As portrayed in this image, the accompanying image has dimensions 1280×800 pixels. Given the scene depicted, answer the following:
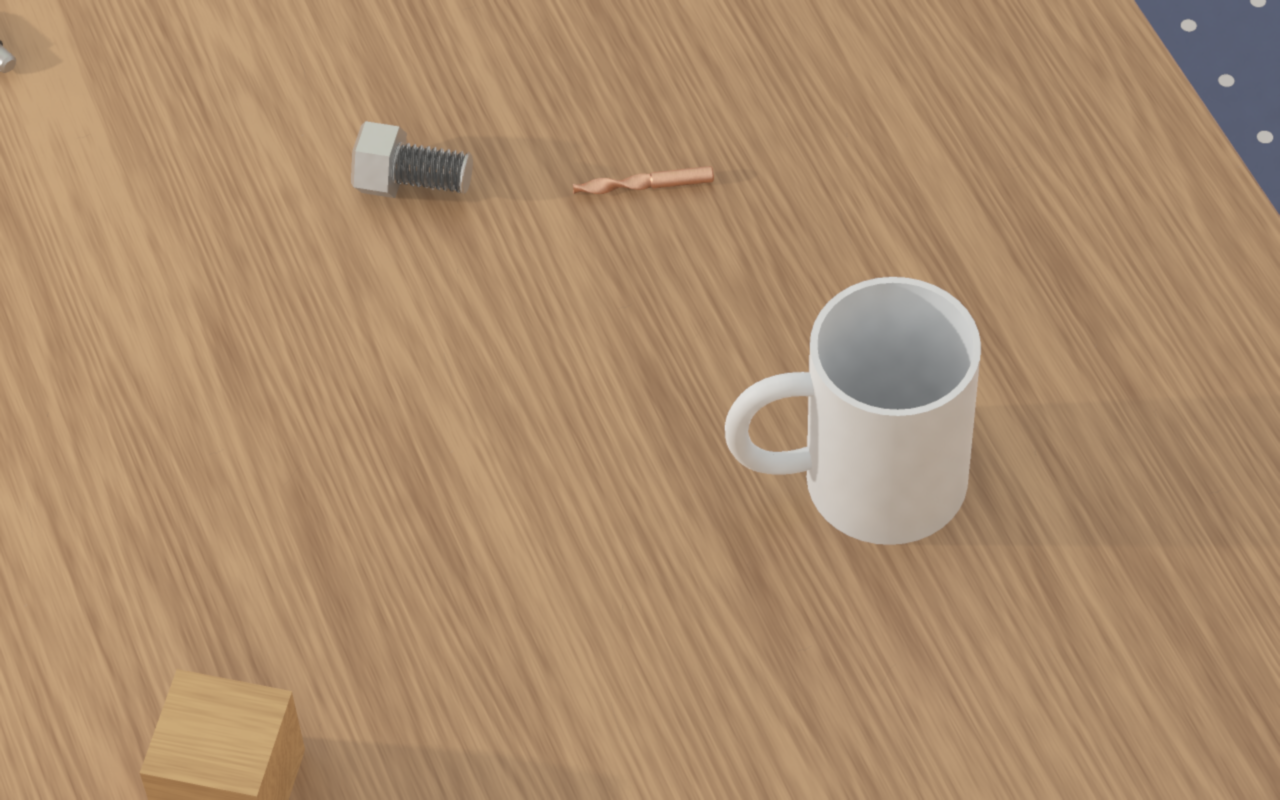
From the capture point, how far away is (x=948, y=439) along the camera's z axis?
1.40 meters

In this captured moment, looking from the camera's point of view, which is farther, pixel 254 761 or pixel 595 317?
pixel 595 317

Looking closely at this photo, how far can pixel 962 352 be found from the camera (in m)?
1.42

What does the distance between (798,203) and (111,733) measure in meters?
0.41

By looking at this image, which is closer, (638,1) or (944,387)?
(944,387)

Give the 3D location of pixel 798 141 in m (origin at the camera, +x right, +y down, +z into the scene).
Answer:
(0.075, -0.122, 1.583)

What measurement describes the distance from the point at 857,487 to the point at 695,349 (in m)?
0.13

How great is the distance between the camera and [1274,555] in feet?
4.75

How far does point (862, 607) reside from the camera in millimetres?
1438

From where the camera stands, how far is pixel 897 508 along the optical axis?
143.1 centimetres

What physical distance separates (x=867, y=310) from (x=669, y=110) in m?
0.21

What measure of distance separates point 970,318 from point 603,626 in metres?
0.20

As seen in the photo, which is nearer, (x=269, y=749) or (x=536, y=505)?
(x=269, y=749)

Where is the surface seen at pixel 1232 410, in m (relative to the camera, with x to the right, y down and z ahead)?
(0.263, 0.005, 1.490)

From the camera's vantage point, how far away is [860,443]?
1396mm

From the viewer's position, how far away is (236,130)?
1597 mm

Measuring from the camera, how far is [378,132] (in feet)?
5.10

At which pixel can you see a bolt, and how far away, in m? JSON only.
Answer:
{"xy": [404, 163], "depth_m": 1.555}
